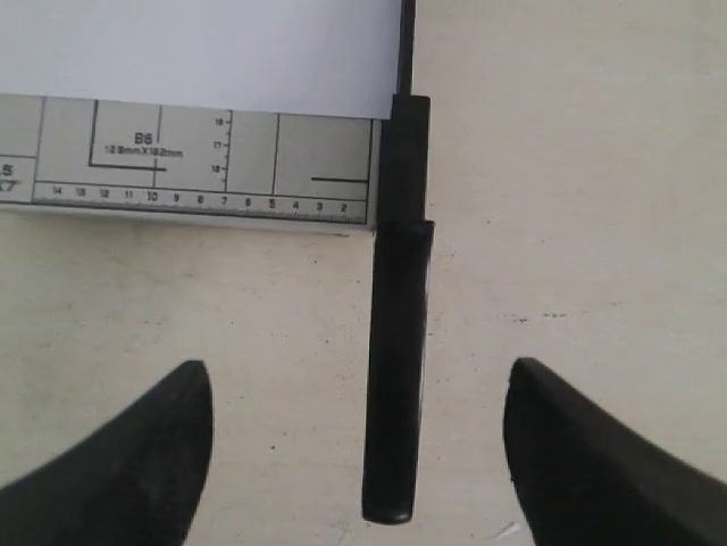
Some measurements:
If we only count the gripper's forward direction, how far is the blade handle near (398, 377) from the fingertips? No need to be exact.
5 centimeters

Checking alignment with the blade handle near (398, 377): does the arm go left or right?
right

